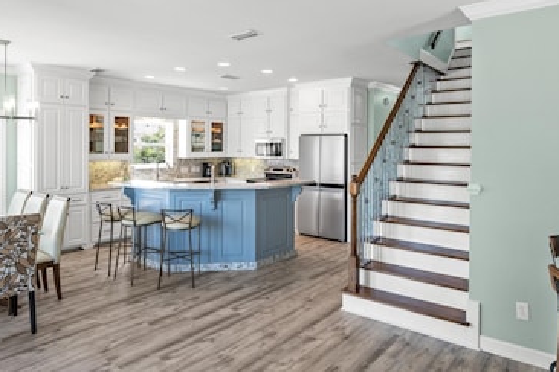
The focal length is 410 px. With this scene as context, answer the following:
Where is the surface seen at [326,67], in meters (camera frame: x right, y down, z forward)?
(0.64, -1.65, 5.52)

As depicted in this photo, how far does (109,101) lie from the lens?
6426 mm

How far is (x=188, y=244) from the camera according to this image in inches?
207

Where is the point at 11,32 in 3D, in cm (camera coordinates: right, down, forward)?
(-256, -147, 375)

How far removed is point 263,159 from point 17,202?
4312mm

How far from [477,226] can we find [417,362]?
3.58 ft

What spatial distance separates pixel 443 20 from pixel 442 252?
81.6 inches

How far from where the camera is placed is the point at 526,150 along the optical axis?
9.75 ft

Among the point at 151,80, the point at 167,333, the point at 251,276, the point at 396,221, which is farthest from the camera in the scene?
the point at 151,80

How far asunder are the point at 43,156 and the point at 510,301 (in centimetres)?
558

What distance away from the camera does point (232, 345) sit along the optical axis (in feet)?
10.9

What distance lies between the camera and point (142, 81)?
263 inches

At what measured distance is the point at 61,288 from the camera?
14.9 feet

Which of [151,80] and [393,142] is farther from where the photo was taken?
[151,80]

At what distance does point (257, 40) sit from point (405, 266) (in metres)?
2.64

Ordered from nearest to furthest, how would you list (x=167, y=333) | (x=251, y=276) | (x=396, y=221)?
(x=167, y=333) < (x=396, y=221) < (x=251, y=276)

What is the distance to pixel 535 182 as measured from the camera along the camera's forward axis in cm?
296

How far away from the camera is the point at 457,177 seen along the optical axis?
171 inches

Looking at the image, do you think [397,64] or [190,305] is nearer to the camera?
[190,305]

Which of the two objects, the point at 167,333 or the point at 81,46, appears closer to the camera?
the point at 167,333

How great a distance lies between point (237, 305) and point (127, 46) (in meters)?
2.92

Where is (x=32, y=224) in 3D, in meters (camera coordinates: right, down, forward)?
(-2.02, 0.30, 3.42)

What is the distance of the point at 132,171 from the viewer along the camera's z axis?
699 centimetres
